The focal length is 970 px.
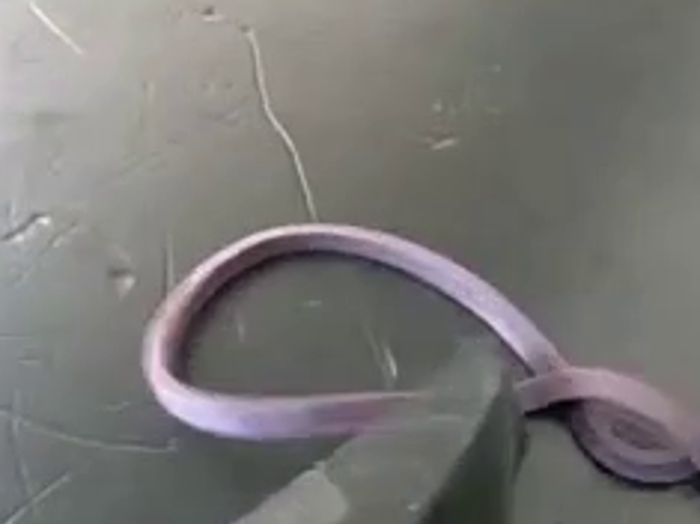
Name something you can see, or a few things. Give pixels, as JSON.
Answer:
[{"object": "thin brownish rubber band", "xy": [624, 418]}]

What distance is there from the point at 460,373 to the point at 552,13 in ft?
0.13

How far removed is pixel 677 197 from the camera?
0.09 m

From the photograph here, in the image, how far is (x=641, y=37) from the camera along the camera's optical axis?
9.9cm

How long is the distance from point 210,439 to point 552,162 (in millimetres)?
41

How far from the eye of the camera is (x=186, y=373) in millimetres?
92

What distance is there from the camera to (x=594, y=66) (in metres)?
0.10

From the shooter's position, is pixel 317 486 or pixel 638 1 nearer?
pixel 317 486

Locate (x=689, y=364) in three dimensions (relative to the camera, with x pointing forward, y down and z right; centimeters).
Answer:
(8.4, 0.9, 3.1)

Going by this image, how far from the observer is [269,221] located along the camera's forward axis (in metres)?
0.10

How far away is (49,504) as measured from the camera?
0.289ft

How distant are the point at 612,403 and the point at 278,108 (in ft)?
0.15

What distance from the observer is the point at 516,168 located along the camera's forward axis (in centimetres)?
9.5

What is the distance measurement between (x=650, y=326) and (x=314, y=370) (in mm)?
31

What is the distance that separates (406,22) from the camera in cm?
10.5

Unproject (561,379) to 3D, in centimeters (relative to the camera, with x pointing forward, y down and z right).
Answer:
(8.5, 1.1, 1.9)

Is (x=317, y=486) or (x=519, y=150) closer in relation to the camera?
(x=317, y=486)
